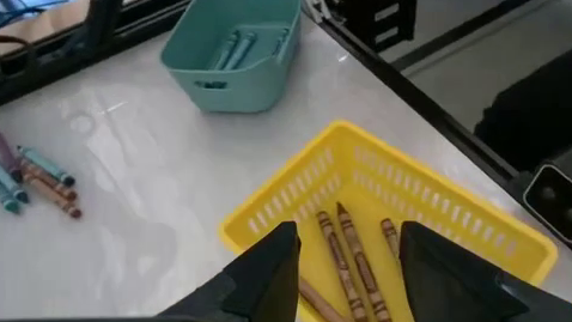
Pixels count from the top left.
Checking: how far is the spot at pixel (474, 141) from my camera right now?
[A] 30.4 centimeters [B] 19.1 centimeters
A

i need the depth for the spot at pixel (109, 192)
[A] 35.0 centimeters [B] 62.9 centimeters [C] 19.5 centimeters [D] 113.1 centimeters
A

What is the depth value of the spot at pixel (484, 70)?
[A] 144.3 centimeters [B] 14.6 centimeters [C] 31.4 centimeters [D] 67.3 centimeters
A

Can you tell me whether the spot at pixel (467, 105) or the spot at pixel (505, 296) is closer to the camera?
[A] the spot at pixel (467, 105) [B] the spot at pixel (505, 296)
B

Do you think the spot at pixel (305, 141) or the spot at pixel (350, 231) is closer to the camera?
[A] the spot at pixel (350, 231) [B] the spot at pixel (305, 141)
A

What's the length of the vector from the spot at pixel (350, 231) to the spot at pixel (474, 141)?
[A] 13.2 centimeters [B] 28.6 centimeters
A

